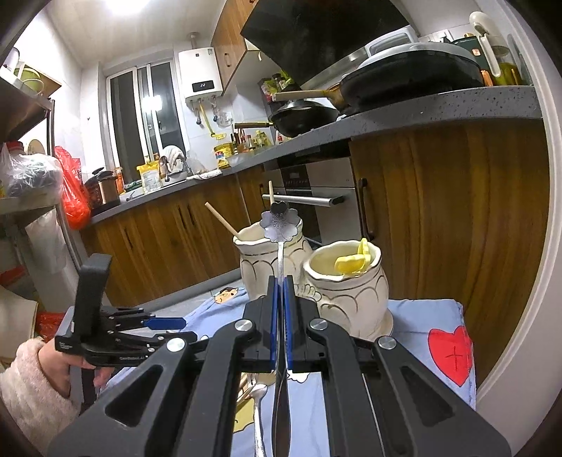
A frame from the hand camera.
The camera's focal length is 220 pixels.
Estimate depth: the holder at (348, 295). (Unit: meters) 0.179 m.
At what distance from the camera does the surface at (185, 205) appear (meters)? 1.289 m.
How much distance separates the camera from the surface at (376, 226) (meters)? 0.467 m.
